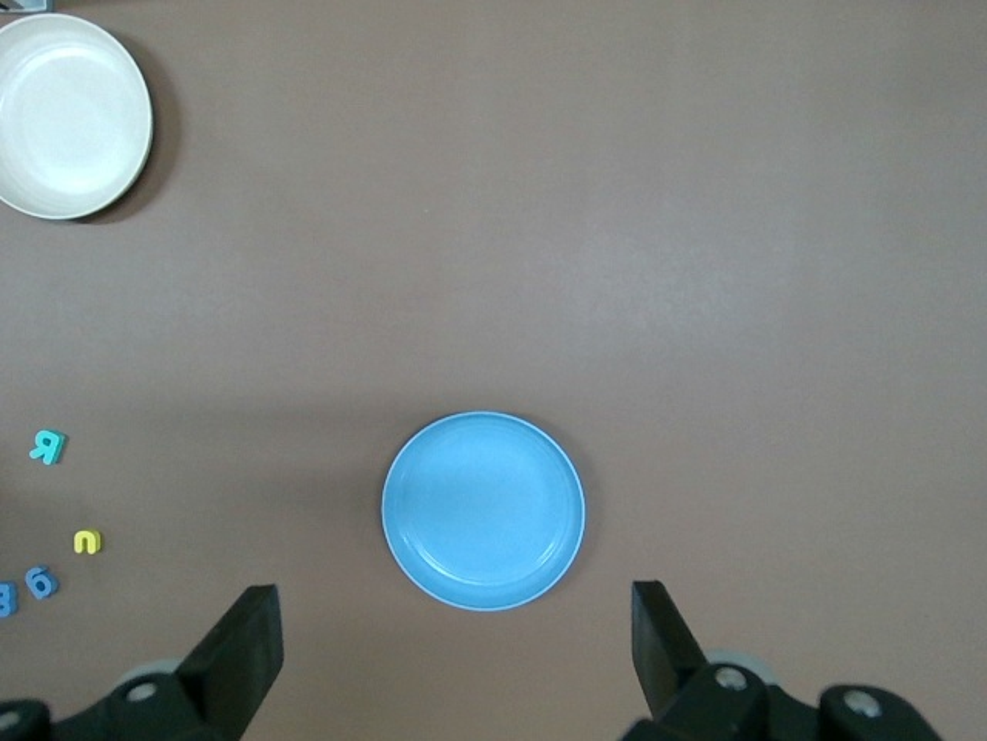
For a grab at the centre of this view, which way would the grab be too far relative to the cream-white plate at (77,119), left or right?
=> Right.
From the viewpoint of someone looking back toward the camera, is the cream-white plate at (77,119) on their left or right?
=> Right.
